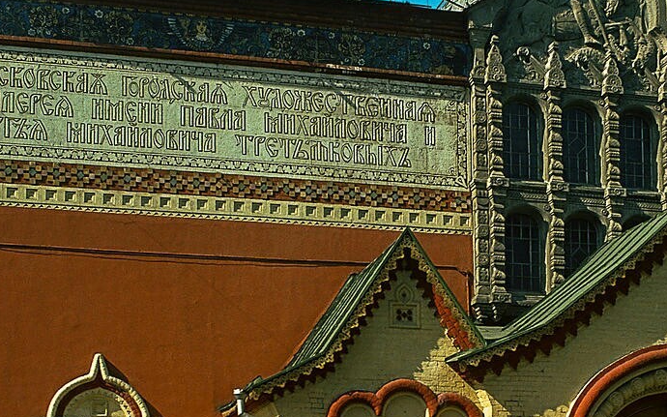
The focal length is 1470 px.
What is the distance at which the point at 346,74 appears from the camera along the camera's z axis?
87.1ft

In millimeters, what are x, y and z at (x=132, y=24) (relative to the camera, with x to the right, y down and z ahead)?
(-3454, -3156, 25678)

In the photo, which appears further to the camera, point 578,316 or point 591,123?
point 591,123

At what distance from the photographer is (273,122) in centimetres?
2597

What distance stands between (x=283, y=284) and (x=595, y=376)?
6140 millimetres

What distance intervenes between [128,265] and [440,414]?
6232mm

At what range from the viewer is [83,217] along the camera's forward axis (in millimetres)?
24903

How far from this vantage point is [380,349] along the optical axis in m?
22.2

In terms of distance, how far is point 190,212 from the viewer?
25343 mm

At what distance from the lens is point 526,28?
27.7m

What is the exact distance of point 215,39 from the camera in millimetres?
26046

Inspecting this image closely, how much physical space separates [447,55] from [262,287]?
18.4ft

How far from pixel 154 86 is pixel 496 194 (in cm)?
641

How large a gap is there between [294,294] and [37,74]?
572 centimetres

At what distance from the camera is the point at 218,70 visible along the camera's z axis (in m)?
25.9

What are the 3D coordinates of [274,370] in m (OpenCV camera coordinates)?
(-1.02, 2.76, 25.08)

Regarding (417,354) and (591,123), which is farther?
(591,123)

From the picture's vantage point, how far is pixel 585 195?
27411mm

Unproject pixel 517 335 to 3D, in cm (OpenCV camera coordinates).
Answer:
(271, 186, 2157)

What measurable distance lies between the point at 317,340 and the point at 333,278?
2.50 meters
